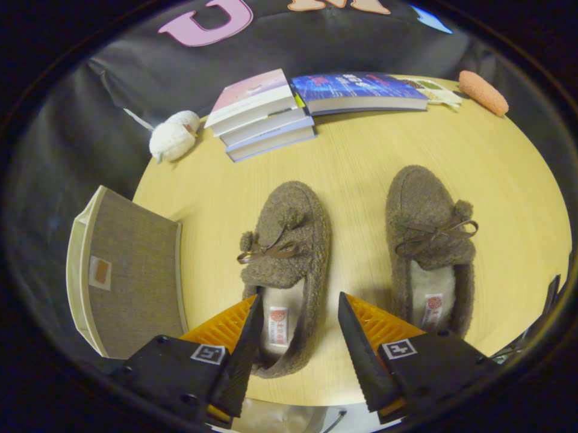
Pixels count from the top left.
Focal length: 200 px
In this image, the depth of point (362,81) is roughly 28.3 centimeters.
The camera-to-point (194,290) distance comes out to 21.6 centimeters.
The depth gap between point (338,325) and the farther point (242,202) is 11.4 centimeters.
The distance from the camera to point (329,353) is 14.5 centimeters.
